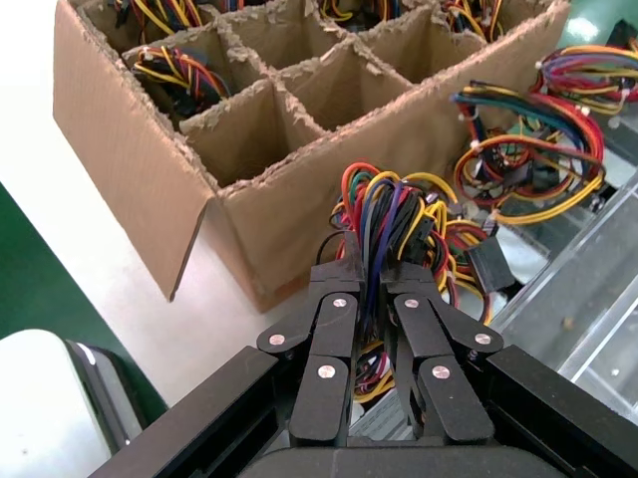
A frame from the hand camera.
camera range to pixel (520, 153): 14.1 in
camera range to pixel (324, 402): 3.3 in
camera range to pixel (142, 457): 2.9 in
